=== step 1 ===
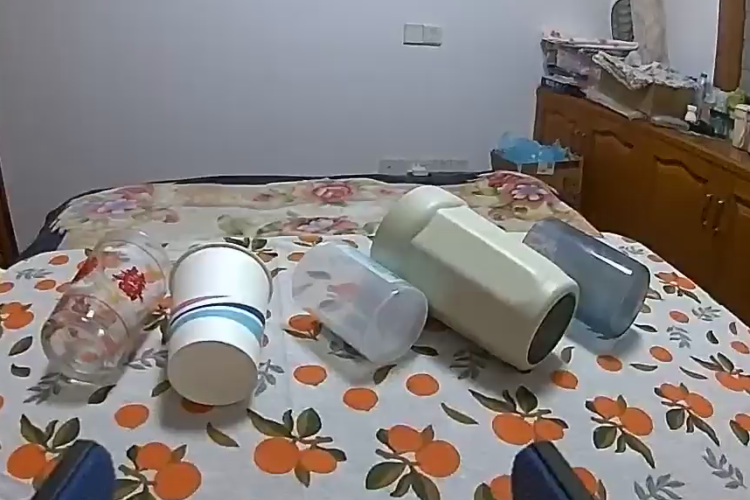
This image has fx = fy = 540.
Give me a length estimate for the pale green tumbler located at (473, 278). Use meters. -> 0.147 m
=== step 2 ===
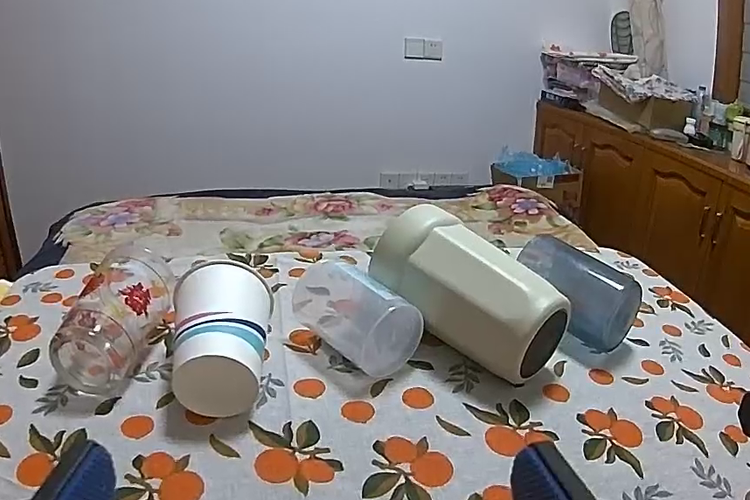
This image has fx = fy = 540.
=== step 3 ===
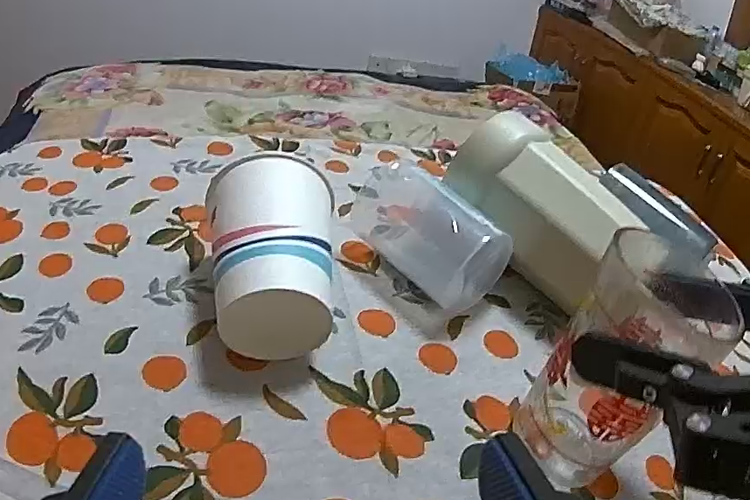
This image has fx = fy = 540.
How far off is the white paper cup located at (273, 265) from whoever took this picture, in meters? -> 0.225 m
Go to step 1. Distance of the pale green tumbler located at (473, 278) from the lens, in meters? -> 0.330 m
